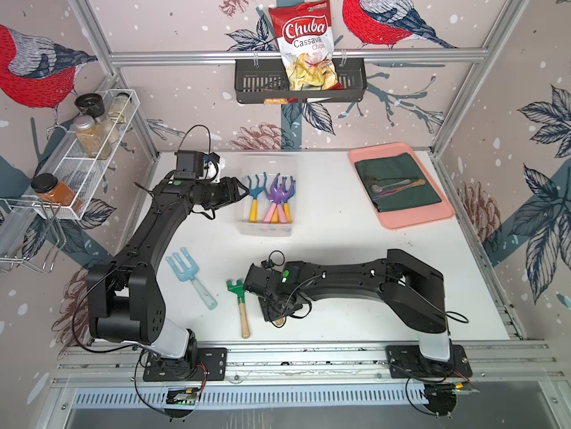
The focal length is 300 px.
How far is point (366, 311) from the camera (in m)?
0.83
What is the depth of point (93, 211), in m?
0.90
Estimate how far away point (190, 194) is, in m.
0.62
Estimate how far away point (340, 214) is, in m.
1.03
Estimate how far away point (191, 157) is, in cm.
67.3
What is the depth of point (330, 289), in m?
0.54
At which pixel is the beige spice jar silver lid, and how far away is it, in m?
(95, 143), 0.736 m
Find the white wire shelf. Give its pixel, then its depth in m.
(93, 139), 0.729 m
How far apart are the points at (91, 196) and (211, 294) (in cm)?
41.8
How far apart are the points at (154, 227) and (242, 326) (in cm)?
43.4
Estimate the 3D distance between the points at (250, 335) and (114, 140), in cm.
64.6
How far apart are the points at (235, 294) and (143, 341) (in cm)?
42.7
